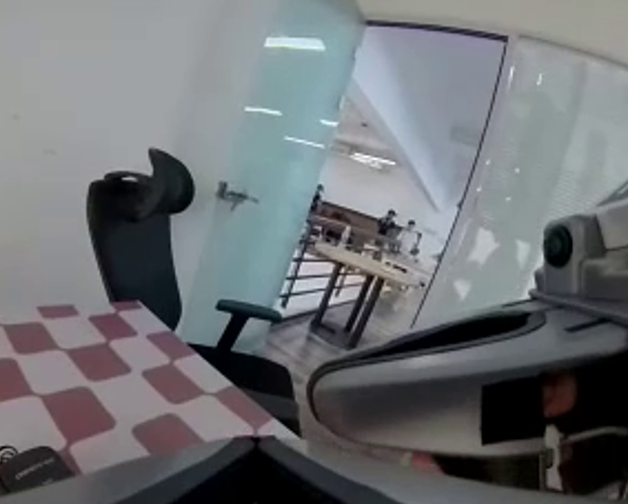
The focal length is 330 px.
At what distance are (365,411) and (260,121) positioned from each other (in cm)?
159.6

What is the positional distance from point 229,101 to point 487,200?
4.543ft

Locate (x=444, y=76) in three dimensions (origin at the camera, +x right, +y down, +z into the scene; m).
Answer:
(0.865, -1.123, 2.039)

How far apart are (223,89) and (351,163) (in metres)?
1.933

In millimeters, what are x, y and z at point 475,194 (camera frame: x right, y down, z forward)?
(875, -313, 1772)

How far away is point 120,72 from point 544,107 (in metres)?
1.984

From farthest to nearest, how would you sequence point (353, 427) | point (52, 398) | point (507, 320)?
point (52, 398)
point (507, 320)
point (353, 427)

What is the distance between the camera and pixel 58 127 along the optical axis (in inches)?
31.64

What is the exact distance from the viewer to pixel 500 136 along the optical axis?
1716 mm

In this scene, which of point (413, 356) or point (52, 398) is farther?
point (52, 398)

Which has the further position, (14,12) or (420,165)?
(420,165)

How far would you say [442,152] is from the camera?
89.28 inches

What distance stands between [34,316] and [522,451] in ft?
2.001

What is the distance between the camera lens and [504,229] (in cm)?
170.9

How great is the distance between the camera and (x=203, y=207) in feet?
4.659

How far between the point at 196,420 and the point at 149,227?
62.7cm

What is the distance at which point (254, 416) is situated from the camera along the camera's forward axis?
0.430m

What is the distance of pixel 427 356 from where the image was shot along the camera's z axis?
10.8 centimetres

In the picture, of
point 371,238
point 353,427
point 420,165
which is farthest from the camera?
point 371,238

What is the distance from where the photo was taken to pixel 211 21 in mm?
1128

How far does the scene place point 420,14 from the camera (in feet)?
6.066

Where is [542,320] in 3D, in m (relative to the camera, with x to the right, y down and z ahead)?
(0.082, 0.023, 0.110)
